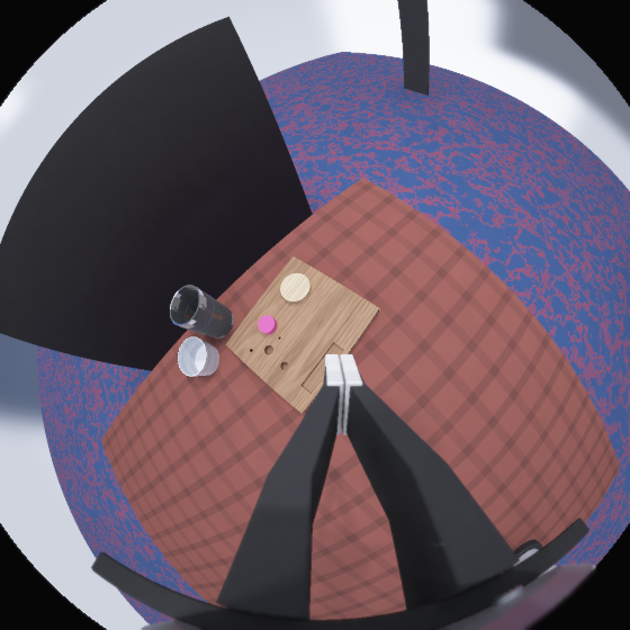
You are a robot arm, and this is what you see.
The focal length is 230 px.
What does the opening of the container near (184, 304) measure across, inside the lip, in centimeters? 6
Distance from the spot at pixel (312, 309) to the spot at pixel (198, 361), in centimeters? 25
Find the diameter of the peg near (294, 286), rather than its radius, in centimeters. 5
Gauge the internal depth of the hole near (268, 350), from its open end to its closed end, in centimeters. 1
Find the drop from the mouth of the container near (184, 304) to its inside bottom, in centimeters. 10
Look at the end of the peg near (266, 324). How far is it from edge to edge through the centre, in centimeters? 3
